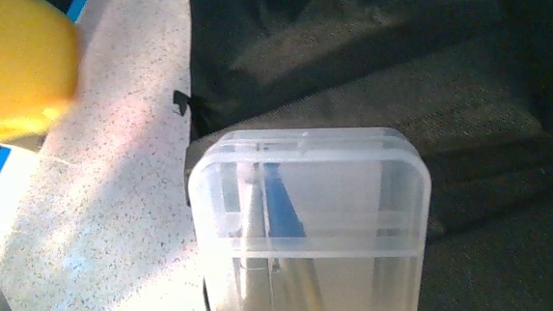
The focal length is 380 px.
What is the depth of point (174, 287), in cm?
32.5
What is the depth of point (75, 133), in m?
0.470
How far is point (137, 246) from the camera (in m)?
0.361
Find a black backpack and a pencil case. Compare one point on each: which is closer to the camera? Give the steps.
Black backpack: at (463, 135), depth ≈ 15.5 cm
Pencil case: at (310, 261), depth ≈ 6.9 cm
Comparison: 6.9 < 15.5
Closer: pencil case
